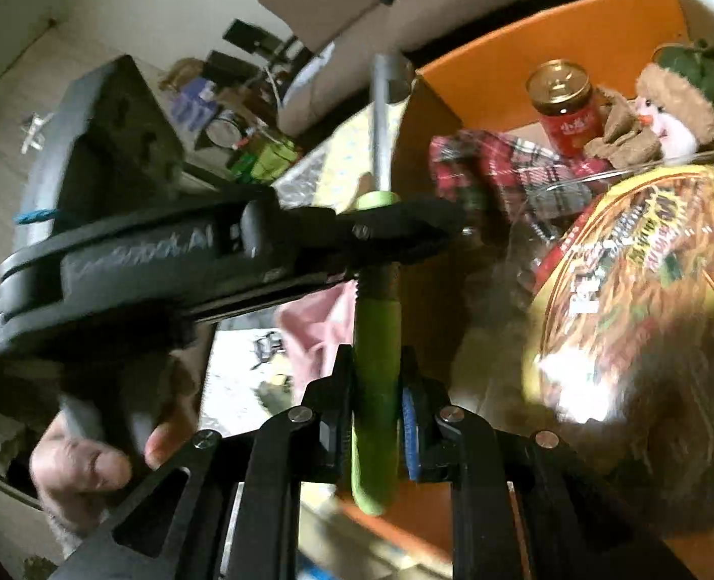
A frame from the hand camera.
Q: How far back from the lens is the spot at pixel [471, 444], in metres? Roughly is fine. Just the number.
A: 0.07
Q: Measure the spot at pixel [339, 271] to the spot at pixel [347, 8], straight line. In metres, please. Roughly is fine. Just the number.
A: 1.51
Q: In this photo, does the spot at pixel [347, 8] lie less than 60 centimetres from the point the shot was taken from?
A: no
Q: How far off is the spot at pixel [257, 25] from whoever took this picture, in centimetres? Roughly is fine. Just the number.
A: 123
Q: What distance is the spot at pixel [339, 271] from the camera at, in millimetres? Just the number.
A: 90
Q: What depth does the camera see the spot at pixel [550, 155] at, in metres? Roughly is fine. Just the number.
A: 0.18
